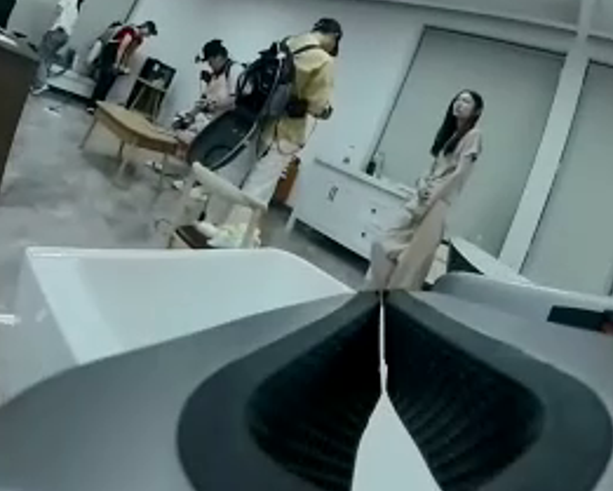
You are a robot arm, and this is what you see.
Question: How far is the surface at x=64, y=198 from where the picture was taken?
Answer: ~211.9 centimetres

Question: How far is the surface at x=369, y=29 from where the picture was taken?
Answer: ~351.7 centimetres

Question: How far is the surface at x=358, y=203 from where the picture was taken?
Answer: ~311.8 centimetres

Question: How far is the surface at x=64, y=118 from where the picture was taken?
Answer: ~368.7 centimetres

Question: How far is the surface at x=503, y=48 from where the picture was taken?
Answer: ~277.8 centimetres

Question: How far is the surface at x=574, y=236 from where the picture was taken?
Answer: ~262.5 centimetres

